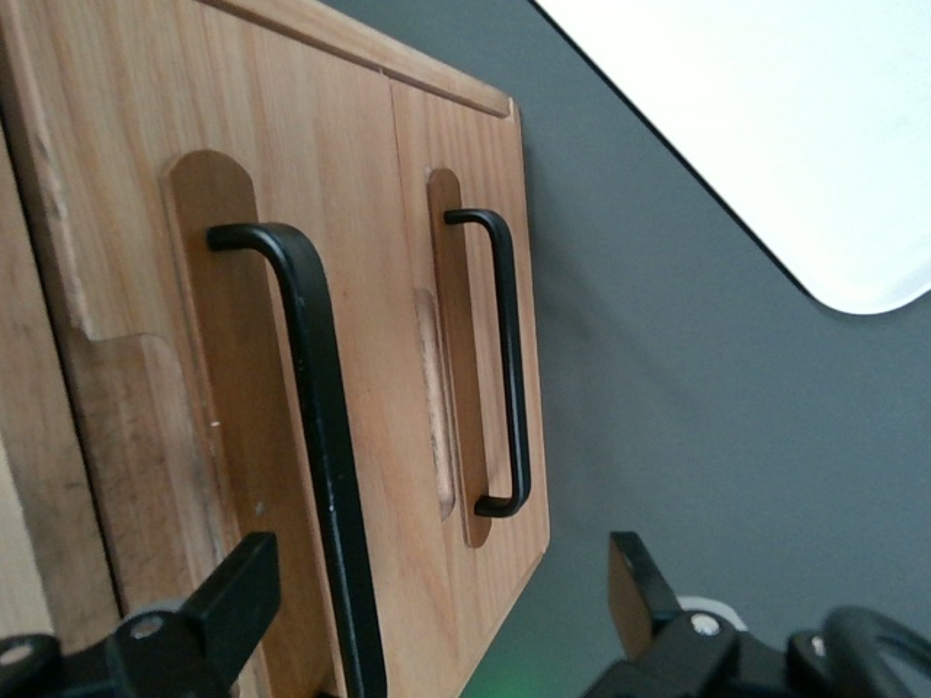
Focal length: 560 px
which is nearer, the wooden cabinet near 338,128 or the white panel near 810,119 the wooden cabinet
